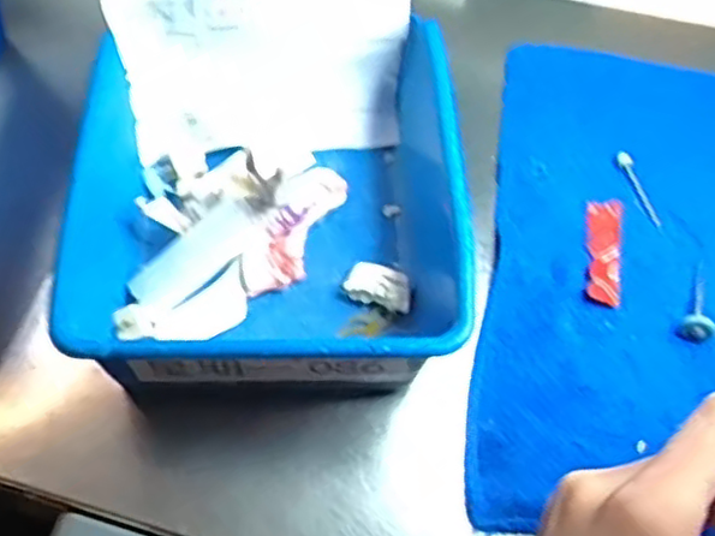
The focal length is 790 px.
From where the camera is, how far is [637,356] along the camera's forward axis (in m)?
0.368

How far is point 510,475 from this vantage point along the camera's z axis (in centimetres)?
33.9

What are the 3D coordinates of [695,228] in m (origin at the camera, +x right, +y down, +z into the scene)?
(0.166, -0.020, 0.410)

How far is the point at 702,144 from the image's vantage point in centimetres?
42.5

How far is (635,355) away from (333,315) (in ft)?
0.442

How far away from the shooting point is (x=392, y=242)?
1.262 feet

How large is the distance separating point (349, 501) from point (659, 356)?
153 millimetres

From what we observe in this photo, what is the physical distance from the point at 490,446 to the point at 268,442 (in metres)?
0.094

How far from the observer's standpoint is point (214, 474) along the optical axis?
0.331 metres

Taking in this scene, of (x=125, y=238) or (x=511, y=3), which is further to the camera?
(x=511, y=3)

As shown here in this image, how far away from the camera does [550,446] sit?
347mm

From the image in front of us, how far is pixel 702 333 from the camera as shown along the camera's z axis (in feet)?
1.208

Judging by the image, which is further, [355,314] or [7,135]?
[7,135]

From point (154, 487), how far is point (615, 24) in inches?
15.55

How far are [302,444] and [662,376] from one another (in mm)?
161

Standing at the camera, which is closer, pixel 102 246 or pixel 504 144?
pixel 102 246

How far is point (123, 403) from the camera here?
1.121 ft

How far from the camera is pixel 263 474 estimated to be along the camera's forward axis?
13.16 inches

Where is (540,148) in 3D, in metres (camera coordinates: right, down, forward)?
(0.094, -0.063, 0.420)

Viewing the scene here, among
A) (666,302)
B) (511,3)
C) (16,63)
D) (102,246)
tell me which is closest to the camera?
(102,246)

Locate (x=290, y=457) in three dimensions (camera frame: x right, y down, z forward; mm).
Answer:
(-29, 80, 338)

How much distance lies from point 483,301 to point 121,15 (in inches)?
8.76

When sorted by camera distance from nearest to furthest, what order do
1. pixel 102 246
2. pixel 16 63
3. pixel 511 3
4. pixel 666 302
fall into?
pixel 102 246
pixel 666 302
pixel 16 63
pixel 511 3
